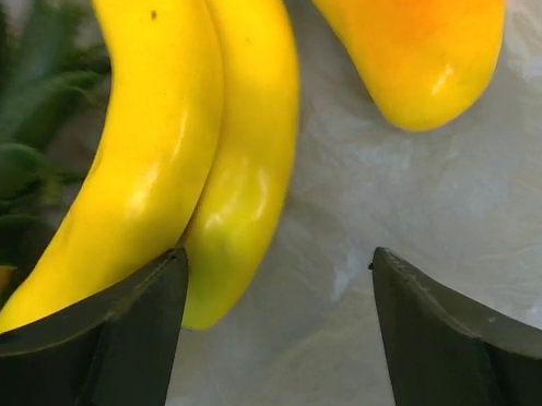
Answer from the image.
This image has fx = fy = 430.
The range from the camera to the bananas near [173, 105] is 121 mm.
Pixel [364, 275] has a depth from the camera of 165 mm.
Between the bananas near [173, 105] and pixel [84, 252], the distance is 48 mm.
The camera sees pixel [179, 392] at a depth of 173 mm.
From where the picture was taken, pixel [200, 59] is about 125 mm away.
